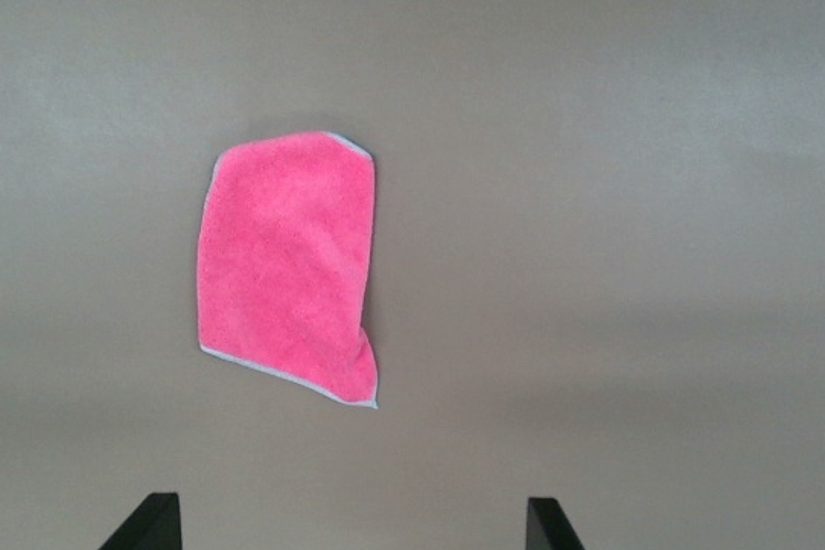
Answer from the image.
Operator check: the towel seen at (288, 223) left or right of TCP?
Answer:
left
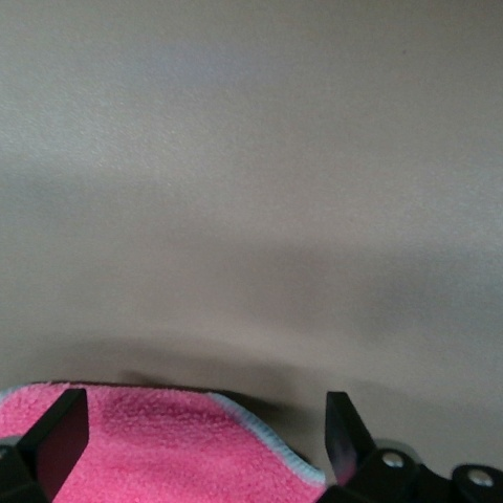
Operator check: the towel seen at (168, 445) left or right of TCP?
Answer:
left
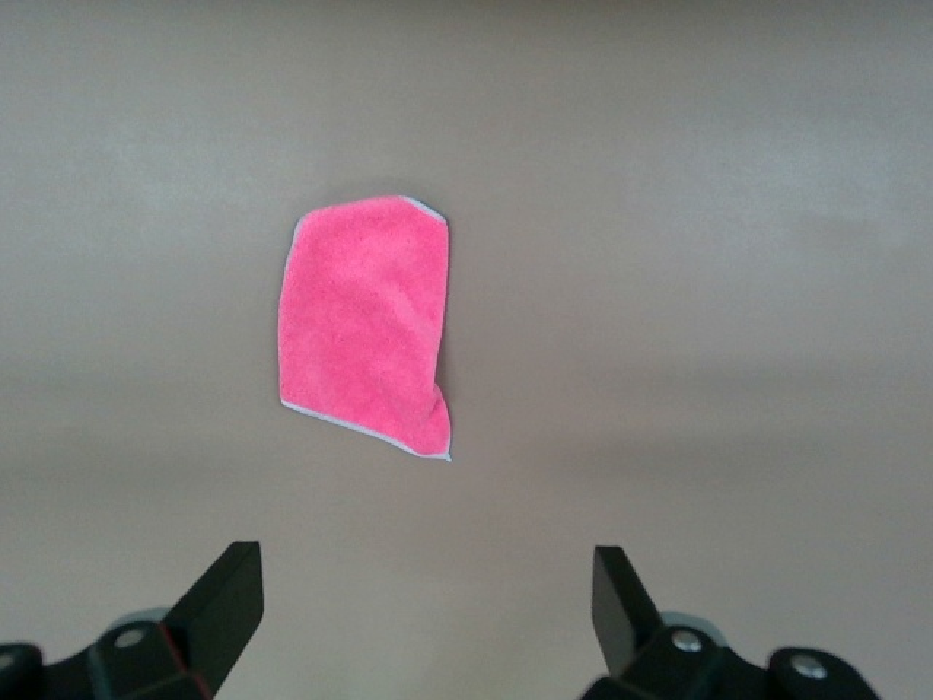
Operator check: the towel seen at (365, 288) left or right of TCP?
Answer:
left
